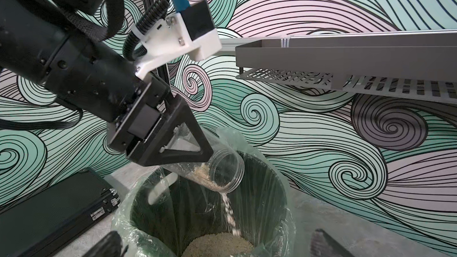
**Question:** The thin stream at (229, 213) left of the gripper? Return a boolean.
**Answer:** false

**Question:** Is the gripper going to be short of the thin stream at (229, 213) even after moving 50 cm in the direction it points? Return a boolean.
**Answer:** false

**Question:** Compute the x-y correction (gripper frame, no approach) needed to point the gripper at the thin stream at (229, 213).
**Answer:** right by 3.4 cm, down by 22.7 cm

